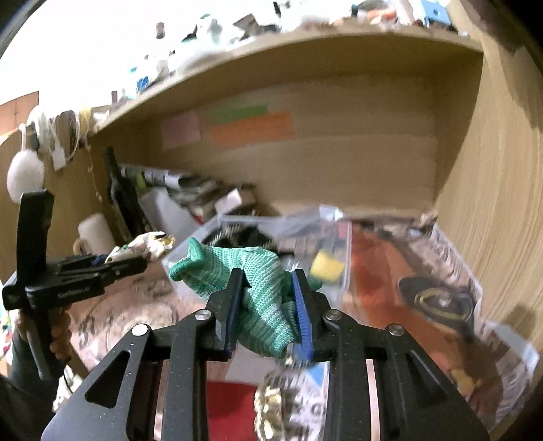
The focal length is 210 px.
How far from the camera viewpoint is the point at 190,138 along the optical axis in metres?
0.503

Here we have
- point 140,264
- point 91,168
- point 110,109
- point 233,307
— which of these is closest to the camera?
point 233,307

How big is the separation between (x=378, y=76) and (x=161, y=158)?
614 mm

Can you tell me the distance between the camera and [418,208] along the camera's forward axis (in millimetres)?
378

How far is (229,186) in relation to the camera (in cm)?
47.4

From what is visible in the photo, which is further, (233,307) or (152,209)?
(152,209)

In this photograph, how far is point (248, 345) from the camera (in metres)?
0.094

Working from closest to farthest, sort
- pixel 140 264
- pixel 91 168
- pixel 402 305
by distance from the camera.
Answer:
pixel 140 264 < pixel 402 305 < pixel 91 168

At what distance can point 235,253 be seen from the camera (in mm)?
134

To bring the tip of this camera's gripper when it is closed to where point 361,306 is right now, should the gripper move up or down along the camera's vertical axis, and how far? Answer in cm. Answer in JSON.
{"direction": "down", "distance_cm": 7.4}

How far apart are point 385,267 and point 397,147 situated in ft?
0.791

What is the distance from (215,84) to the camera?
0.963 feet

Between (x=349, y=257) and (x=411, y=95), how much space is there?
0.348m

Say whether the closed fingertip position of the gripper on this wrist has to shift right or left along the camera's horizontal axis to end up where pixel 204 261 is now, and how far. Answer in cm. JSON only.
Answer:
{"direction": "left", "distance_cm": 4.4}

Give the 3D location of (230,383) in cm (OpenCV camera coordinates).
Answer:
(-3.7, 16.7, 17.1)

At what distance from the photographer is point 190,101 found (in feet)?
1.275

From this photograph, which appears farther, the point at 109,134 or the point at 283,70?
the point at 109,134

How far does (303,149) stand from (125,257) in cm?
38.4

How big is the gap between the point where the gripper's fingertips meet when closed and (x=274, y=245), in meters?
0.180

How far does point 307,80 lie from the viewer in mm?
345

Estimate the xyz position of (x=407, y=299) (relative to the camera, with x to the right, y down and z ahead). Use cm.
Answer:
(19.9, 10.5, 23.4)

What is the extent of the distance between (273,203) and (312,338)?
45.3 centimetres

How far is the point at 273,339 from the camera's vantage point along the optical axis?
3.44 inches

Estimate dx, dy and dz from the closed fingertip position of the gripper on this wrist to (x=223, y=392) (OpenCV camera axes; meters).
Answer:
(-0.044, 0.134, 0.030)

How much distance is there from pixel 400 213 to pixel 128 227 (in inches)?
24.09

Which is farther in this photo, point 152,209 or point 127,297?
point 152,209

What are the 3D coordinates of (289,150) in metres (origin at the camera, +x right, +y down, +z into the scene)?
(0.050, -0.162, 0.436)
